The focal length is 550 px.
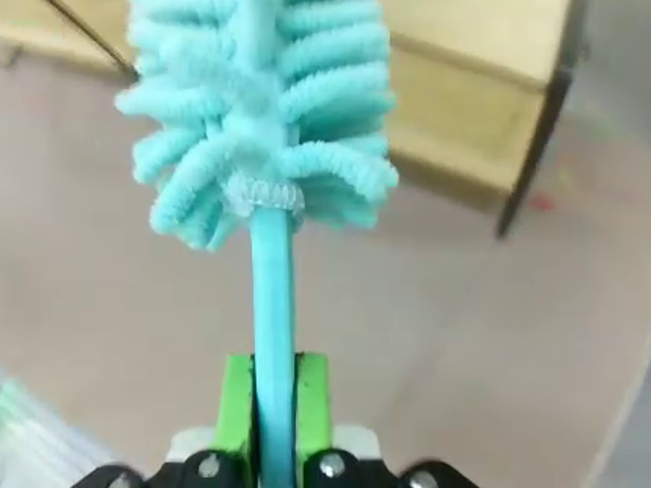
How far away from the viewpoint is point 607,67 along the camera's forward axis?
1.41 metres

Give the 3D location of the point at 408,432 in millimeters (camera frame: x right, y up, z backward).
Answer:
(92, -201, -557)

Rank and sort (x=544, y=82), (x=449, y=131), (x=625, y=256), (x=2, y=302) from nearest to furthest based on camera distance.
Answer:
(x=544, y=82), (x=449, y=131), (x=625, y=256), (x=2, y=302)

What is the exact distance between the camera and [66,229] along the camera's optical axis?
27.37 inches

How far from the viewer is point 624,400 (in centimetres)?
51.2

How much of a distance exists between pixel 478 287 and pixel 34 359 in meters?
0.59

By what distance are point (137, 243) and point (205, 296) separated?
0.12 meters

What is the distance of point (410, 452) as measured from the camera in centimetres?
55.3

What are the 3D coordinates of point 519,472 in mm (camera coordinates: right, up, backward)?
(211, -240, -525)

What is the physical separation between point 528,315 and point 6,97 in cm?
83.7

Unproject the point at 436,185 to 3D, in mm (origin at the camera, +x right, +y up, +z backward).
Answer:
(124, 64, -598)

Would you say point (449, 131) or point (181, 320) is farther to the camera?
point (181, 320)

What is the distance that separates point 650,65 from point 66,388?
1.67 m

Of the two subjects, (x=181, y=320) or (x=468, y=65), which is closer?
(x=468, y=65)

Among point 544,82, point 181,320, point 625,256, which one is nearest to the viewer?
point 544,82

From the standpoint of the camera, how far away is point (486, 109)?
0.44 meters

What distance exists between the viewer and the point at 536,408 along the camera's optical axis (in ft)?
1.75

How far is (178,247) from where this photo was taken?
0.65 m

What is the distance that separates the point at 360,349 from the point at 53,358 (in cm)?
41.4

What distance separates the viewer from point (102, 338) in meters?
0.65

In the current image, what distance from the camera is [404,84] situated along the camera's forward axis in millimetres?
455

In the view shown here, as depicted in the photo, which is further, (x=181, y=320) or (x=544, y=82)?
(x=181, y=320)

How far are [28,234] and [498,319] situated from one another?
639 mm
